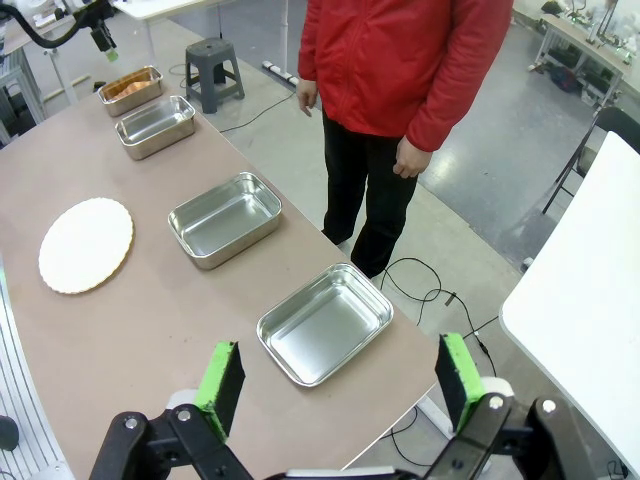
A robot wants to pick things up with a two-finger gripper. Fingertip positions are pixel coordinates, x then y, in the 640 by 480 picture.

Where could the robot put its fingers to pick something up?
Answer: [[338, 349], [356, 370]]

